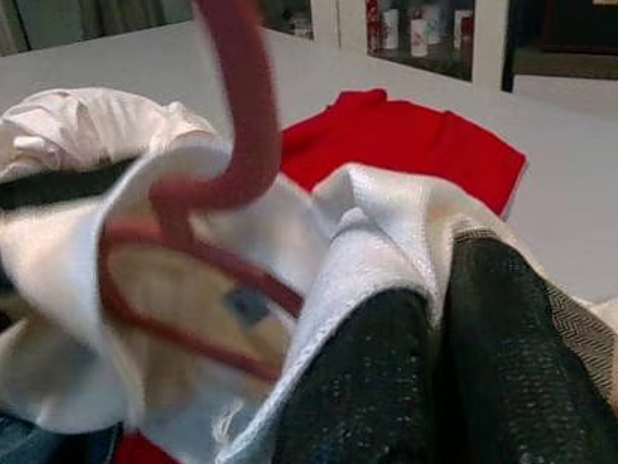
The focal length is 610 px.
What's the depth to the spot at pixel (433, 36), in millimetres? It's 1252 millimetres away.
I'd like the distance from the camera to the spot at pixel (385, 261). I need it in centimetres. 8.0 centimetres.
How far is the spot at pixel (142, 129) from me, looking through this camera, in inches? I'd estimate 24.7 inches.
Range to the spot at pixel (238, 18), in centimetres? Somewhere near 7.7 centimetres.
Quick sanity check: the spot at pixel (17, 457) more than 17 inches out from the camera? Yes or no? no
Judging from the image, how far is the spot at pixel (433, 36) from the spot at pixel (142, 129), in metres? Best guess: 0.821 metres.
